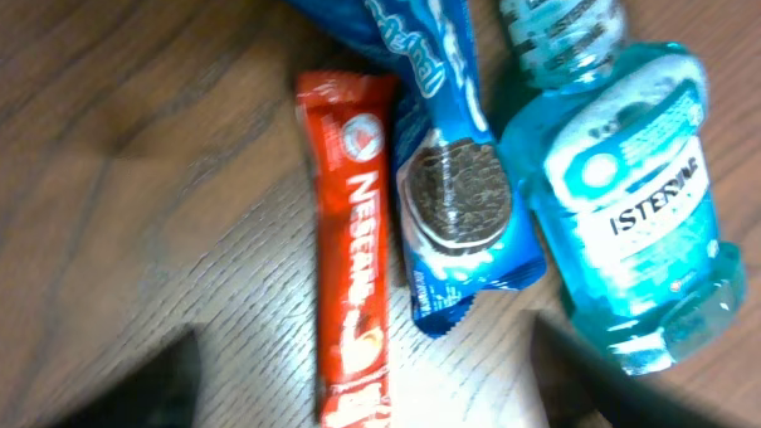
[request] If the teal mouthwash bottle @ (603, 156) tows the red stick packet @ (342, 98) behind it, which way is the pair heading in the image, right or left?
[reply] right
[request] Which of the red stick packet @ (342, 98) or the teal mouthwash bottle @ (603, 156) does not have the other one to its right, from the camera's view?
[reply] the teal mouthwash bottle
